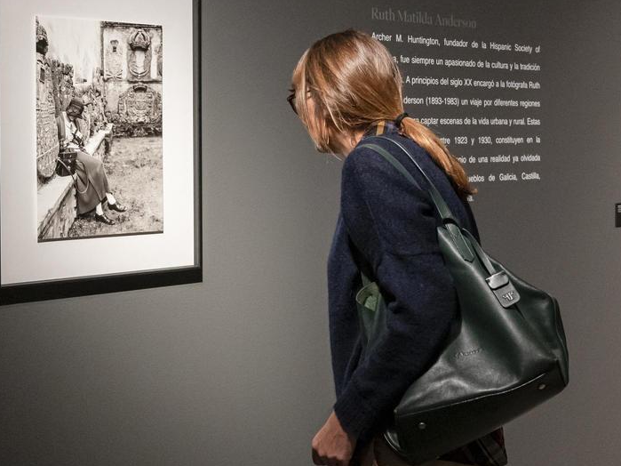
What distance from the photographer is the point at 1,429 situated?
2.58 m

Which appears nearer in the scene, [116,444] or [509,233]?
[116,444]

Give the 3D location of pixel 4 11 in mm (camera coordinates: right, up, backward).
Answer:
(-752, 547, -2465)

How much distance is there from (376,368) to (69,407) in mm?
1132

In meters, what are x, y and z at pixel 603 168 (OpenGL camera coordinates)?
(1.22, 0.27, -4.05)

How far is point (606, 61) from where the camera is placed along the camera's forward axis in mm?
4029

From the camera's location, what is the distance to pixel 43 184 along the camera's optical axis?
255cm

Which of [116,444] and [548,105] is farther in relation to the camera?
[548,105]

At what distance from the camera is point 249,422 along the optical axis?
119 inches

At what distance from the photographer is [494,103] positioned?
11.9ft

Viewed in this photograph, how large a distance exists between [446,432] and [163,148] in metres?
1.29

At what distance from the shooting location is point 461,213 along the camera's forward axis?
1993 mm

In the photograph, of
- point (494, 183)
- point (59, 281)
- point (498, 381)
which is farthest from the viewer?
point (494, 183)

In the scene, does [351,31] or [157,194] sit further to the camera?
[157,194]

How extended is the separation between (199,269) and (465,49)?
1.34 meters

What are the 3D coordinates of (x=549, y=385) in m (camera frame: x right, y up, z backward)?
(0.44, -0.28, -1.83)

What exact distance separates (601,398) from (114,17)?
2.60 metres

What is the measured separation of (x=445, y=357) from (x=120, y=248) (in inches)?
45.5

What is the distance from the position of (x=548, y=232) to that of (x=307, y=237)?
3.86ft

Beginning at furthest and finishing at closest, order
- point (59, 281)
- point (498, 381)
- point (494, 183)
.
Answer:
point (494, 183), point (59, 281), point (498, 381)

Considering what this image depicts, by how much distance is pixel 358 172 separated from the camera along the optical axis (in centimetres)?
189

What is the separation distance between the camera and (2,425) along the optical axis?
2.58 m

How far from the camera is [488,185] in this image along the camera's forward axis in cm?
362
